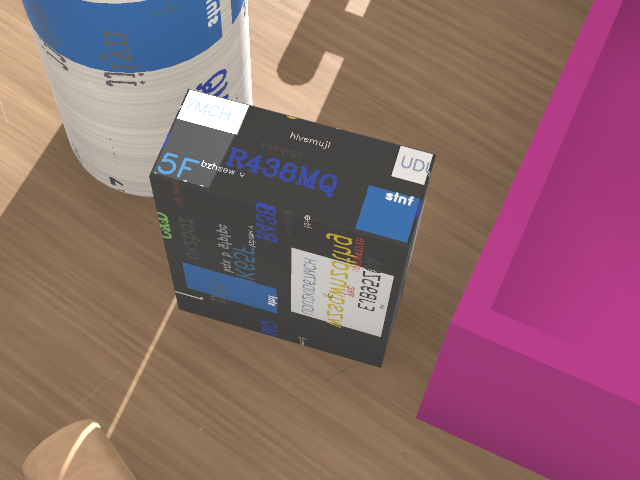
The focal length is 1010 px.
Say how far the box seen at <288, 224> is from the point at <278, 164>. [centimetres] 1.6 centimeters
The box seen at <288, 224>: less than 10 centimeters from camera? Answer yes or no. No
Is the point at <44, 433> nearer the camera than the point at <52, 126>, or is it the reverse? The point at <44, 433>
depth from camera for the point at <278, 164>
[centimetres] 26.0 centimeters
What's the 3D distance the point at <545, 146> to the point at <194, 466>? [centimetres] 14.1 centimeters
